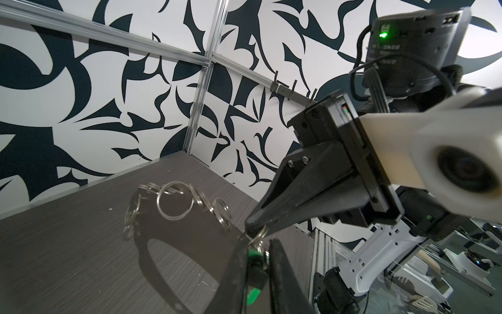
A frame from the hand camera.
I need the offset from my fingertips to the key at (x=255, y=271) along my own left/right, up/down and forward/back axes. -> Left: 0 millimetres, down: 1 millimetre, back: 9 millimetres
